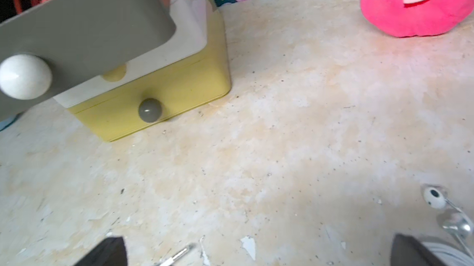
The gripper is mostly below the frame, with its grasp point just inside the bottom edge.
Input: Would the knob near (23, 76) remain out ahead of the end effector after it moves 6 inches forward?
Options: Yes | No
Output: No
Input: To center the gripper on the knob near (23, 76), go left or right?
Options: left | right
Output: left
